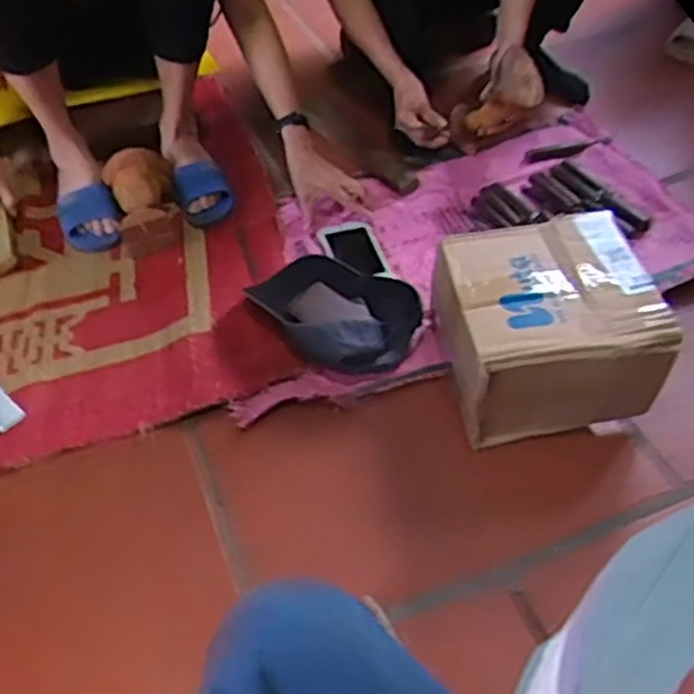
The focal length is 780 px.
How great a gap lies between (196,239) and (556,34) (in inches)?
31.12

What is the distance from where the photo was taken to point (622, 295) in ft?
2.891

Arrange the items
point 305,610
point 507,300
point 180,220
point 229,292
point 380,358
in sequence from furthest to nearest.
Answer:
1. point 180,220
2. point 229,292
3. point 380,358
4. point 507,300
5. point 305,610

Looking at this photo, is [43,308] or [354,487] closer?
[354,487]

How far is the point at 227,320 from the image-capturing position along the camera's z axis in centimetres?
105.9

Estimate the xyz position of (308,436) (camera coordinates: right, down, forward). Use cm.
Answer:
(-4.7, 11.0, 96.1)

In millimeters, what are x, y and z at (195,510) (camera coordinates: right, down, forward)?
(-177, 190, 907)

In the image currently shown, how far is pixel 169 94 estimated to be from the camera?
1270mm

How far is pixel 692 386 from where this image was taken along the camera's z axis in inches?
39.93

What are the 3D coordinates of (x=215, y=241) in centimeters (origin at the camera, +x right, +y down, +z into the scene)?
(-20.3, -16.3, 120.1)

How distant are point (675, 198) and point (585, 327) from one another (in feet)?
1.554

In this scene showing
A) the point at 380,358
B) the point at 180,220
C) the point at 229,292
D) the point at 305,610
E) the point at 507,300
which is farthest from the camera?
the point at 180,220

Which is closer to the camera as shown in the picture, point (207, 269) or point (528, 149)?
point (207, 269)

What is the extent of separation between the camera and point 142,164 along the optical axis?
1211mm

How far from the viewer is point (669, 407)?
98.6cm

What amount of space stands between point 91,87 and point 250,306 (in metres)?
0.549

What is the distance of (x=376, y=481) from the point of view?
3.070ft

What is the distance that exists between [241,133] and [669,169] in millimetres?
729

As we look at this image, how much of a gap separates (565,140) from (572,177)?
11.3cm

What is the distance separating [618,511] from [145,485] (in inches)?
21.44

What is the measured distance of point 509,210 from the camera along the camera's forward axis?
123.9 centimetres

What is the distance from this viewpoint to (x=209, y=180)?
124.2 centimetres

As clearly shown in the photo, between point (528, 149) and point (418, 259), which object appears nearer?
point (418, 259)
